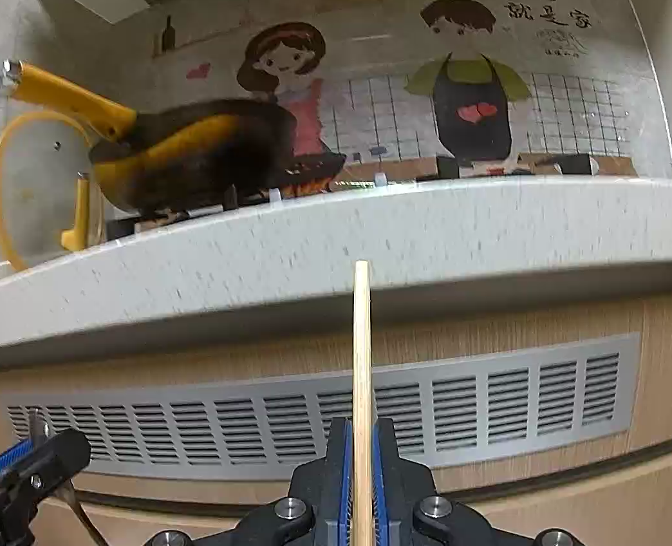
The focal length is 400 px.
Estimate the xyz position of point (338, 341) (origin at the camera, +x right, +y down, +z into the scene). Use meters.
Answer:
(0.001, 0.043, 0.244)

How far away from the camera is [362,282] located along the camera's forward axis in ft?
0.53

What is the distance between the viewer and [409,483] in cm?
8.3

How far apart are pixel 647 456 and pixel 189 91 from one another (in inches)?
39.64

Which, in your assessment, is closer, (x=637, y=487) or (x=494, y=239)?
(x=494, y=239)

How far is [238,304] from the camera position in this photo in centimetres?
22.2

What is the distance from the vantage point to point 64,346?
0.27 metres

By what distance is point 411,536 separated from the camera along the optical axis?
0.07m

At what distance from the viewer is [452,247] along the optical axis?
207 mm

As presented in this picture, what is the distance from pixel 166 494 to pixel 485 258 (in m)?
0.30

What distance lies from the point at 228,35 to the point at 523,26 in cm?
66.2

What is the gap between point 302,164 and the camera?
794 mm

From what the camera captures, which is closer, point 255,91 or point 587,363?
point 587,363

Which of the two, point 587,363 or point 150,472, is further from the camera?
point 150,472

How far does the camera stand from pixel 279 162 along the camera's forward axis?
529mm

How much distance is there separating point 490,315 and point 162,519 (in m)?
0.33

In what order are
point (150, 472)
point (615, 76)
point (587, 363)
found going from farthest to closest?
point (615, 76)
point (150, 472)
point (587, 363)

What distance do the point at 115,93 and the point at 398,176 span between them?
73.2 centimetres

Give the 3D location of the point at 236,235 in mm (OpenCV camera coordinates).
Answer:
(-56, -22, 218)

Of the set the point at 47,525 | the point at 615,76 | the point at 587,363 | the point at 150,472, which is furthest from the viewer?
the point at 615,76

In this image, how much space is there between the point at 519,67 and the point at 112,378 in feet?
2.95

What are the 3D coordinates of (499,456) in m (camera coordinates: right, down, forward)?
(0.115, 0.127, 0.239)

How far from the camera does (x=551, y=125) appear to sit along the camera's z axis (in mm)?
723
